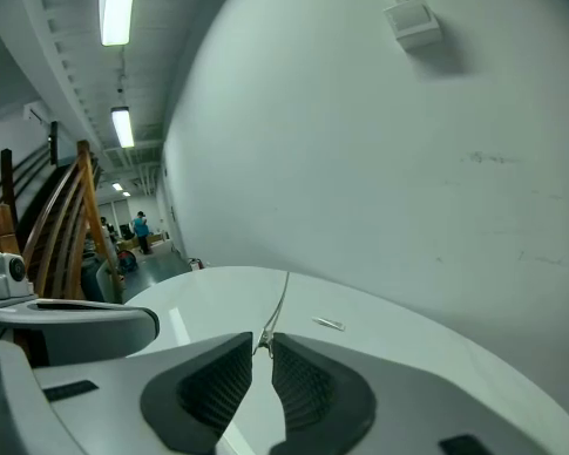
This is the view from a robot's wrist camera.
### How far does point (234,201) lie from the point of view of this shot, in inches?
35.3 in

### Is point (210,191) in front of point (129,184), as seen from the camera? Answer yes or no.
yes

### does the camera sit more than 60 in from point (245,162)
Answer yes or no.
no

### how far is point (343,230) from point (245,162) in real life
(in inches)
20.2 in

